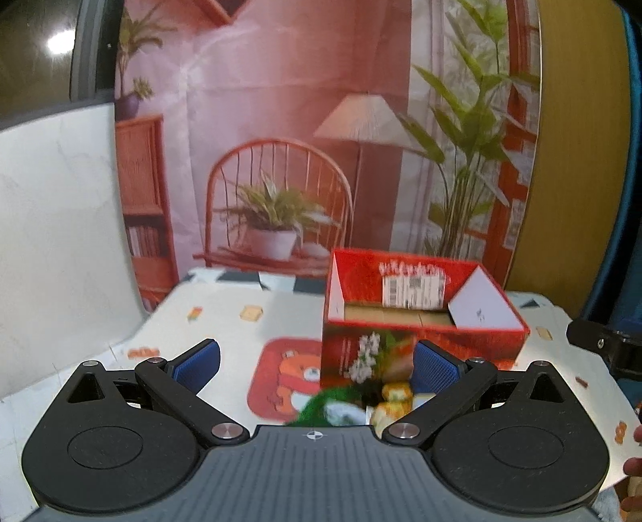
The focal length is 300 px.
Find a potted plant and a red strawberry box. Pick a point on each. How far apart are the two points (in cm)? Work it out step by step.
Potted plant: at (275, 216), depth ≈ 86.0 cm
Red strawberry box: at (386, 301), depth ≈ 61.8 cm
Gap across the image ≈ 34.9 cm
Depth gap = 86.0 − 61.8 = 24.2 cm
Distance = √(gap across the image² + depth gap²) = √(34.9² + 24.2²) = 42.5 cm
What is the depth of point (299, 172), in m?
0.802
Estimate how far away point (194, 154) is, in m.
0.815
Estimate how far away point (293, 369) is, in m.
0.461
